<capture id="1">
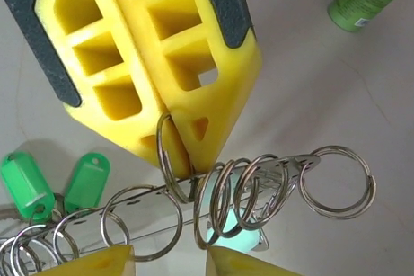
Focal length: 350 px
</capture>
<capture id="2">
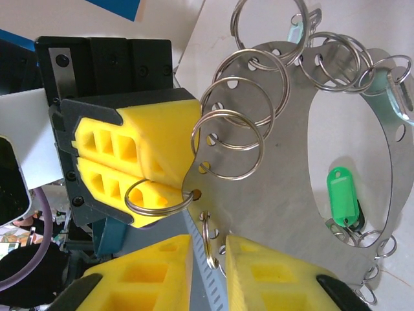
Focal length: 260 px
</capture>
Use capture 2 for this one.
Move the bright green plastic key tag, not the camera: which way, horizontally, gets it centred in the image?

left

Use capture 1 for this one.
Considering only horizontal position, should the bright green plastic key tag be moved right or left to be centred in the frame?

right

